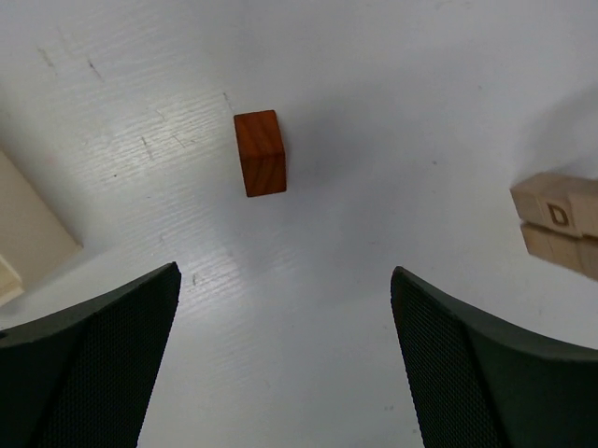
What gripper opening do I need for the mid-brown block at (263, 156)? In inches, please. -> 1.2 in
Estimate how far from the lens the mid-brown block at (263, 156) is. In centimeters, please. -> 23.7 cm
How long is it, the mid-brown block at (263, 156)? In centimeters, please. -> 5.7 cm
